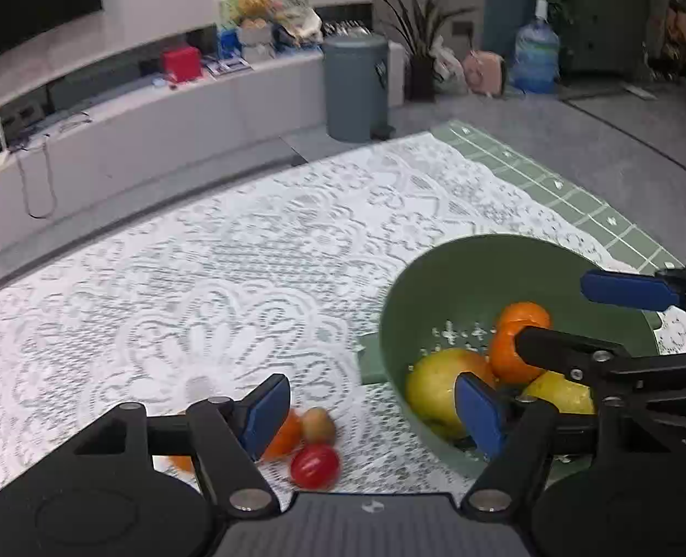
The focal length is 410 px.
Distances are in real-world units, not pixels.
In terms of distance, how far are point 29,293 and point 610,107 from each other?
2780 millimetres

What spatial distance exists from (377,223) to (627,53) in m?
3.357

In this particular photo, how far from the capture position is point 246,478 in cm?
6.7

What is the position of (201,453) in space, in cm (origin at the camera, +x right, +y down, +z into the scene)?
(-3.0, 3.6, 7.6)

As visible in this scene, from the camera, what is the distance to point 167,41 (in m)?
1.369

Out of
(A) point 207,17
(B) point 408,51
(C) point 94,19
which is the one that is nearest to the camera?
(C) point 94,19

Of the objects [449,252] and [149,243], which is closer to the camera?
[449,252]

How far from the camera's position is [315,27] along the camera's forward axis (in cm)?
151.6

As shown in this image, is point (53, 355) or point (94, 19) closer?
point (53, 355)

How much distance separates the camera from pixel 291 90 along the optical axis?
149.9 centimetres

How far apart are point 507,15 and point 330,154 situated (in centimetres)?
165.4

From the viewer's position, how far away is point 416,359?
305mm

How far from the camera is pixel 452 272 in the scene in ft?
1.019

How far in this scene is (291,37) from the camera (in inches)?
59.44

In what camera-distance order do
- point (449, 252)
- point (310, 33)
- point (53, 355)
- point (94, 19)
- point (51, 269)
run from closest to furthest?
point (449, 252), point (53, 355), point (51, 269), point (94, 19), point (310, 33)

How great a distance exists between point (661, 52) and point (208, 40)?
4498mm

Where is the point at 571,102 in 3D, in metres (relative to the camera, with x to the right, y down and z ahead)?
(1.330, -1.052, 1.967)

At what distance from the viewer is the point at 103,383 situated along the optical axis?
0.317 metres

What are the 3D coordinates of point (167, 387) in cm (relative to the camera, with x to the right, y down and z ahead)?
(-15.0, 9.1, 31.3)

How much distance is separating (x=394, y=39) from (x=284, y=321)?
1.869 metres

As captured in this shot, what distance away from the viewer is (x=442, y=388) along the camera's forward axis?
0.239 metres

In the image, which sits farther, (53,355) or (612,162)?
(612,162)

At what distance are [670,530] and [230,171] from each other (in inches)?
61.25
